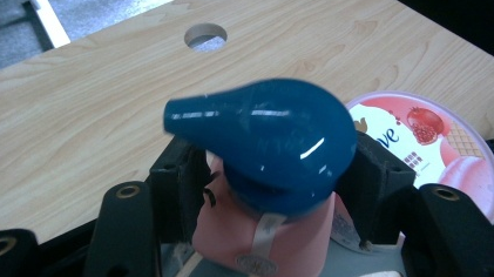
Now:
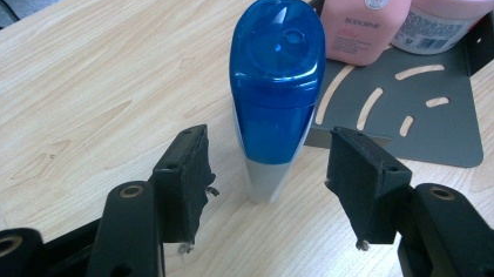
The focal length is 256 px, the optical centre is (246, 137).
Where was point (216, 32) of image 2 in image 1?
[72, 195]
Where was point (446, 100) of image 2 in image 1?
out of view
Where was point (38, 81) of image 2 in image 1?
out of view
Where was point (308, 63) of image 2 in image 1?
moved
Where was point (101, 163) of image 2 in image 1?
out of view
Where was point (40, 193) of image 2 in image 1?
out of view
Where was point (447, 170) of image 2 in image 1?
out of view
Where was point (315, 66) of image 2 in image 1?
moved
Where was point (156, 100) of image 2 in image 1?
out of view
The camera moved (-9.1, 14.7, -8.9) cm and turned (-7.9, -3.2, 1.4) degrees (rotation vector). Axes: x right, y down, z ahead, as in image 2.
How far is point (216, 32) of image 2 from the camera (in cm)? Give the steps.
In image 1: (72, 195)
Lens distortion: small
Without the rotation = (72, 195) rotated by (7.9, 3.2, -1.4) degrees = (97, 161)
Parallax in y = 161 − 32 = 129 px
Pixels from centre = 161 − 137 = 24 px
Depth = (focal length × move down − pixels from centre × move ahead) ÷ parallax = (256 × 14.7 − 24 × (-8.9)) ÷ 129 = (3763.2 − (-213.6)) ÷ 129 = 3976.8 ÷ 129 = 30.8 cm
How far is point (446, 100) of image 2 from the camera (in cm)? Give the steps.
In image 1: out of view, so can't triangulate
Depth by eye ≈ 25.9 cm
